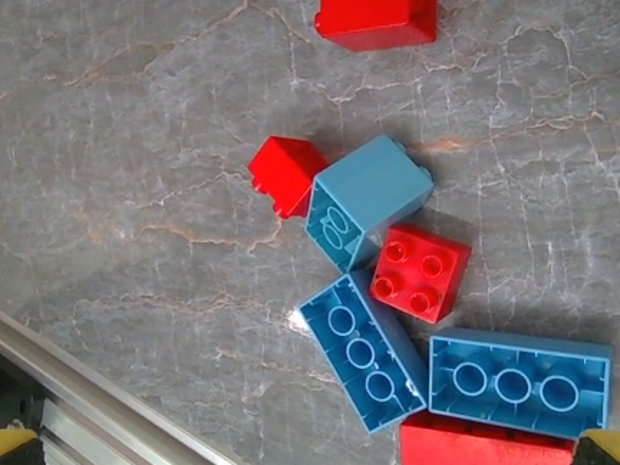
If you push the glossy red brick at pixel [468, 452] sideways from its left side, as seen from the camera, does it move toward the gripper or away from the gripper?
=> away from the gripper
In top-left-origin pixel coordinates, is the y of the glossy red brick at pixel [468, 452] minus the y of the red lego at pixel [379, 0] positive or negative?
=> positive
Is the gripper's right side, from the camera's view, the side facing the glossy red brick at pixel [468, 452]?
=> yes
